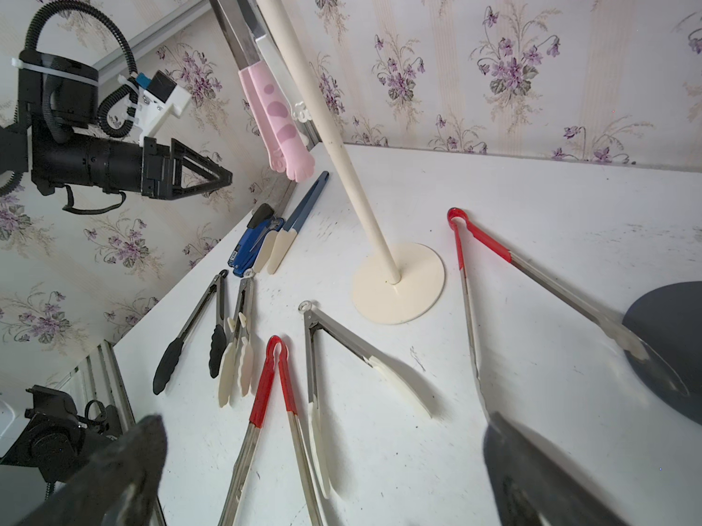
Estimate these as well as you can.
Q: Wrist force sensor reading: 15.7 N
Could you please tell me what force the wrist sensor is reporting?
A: The wrist sensor is reporting a force of 15.7 N.
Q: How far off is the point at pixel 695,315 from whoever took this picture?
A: The depth is 11.6 inches.
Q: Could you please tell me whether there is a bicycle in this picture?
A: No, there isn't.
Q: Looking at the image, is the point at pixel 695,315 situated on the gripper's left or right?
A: I'm going with right.
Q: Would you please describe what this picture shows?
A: Several pairs of tongs in various colours lie on a white table beside a cream-coloured stand, with black robot arm parts at the left and floral wallpaper behind.
